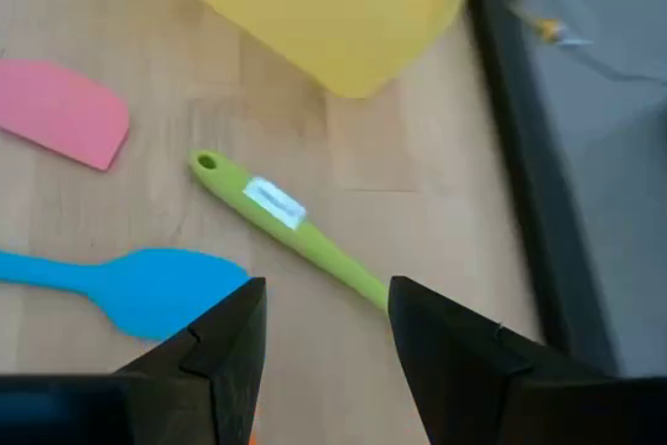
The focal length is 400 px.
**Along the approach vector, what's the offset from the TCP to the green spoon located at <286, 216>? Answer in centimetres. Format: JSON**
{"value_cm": 7.3}

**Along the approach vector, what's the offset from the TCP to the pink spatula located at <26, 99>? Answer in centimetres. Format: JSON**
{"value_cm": 8.8}

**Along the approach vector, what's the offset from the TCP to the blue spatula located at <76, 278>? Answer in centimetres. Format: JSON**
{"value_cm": 4.5}

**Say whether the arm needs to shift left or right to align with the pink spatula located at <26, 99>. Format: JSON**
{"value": "left"}

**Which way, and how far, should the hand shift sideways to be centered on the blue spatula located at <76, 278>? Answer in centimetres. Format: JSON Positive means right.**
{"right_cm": -9.6}

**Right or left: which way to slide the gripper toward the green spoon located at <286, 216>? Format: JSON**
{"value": "left"}

